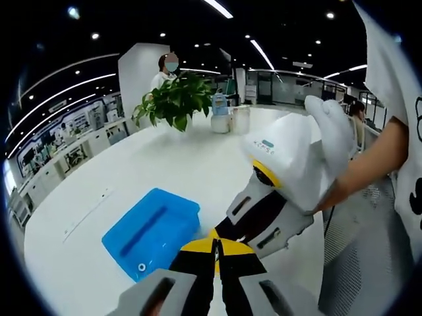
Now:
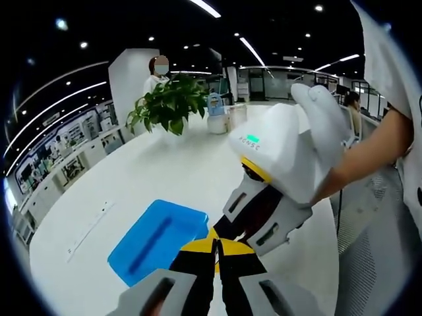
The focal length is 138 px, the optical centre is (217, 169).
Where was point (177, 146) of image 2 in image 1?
[181, 142]
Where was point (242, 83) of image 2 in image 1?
[250, 86]
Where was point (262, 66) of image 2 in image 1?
[272, 69]
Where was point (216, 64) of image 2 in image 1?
[226, 65]
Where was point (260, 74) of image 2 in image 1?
[268, 77]
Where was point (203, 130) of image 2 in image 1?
[206, 128]
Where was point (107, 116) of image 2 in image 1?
[114, 107]
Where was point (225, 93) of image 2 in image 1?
[232, 94]
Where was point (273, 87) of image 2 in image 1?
[281, 91]
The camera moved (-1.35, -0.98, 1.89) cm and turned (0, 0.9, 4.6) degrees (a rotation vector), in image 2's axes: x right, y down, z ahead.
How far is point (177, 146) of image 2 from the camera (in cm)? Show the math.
In image 1: (181, 142)
Lens distortion: small
Corrected for the turn = (181, 142) rotated by (0, -0.9, -4.6) degrees = (177, 145)
Parallax in y = 145 − 146 = -1 px, too small to triangulate
Depth ≈ 62.1 cm
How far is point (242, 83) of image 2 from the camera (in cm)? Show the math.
In image 1: (250, 86)
Lens distortion: too large to triangulate
Depth ≈ 448.3 cm
